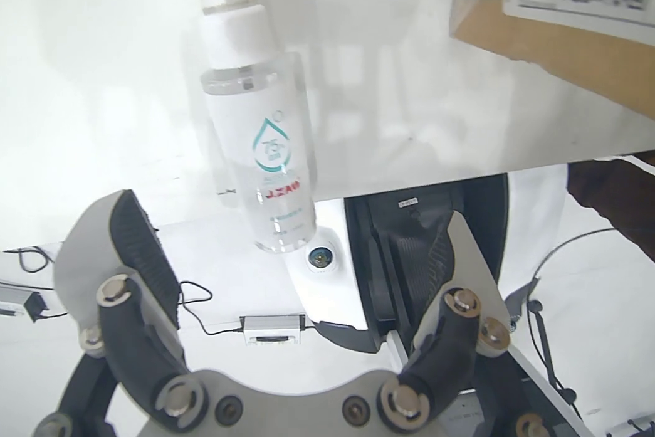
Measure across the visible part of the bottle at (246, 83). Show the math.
Real span ≈ 3.6 cm
Edge pixels: (205, 93), (293, 73)
Span in pixels = √((293 - 205)² + (93 - 73)²) = 90 px
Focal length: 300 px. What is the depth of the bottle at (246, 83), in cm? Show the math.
Depth = focal length × real span / span in pixels = 300 × 3.6 / 90 = 12.0 cm
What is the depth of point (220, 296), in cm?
119.5
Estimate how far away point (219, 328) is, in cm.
132.1
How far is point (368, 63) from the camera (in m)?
0.144
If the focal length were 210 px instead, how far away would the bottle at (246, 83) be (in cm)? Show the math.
Depth = focal length × real span / span in pixels = 210 × 3.6 / 90 = 8.4 cm
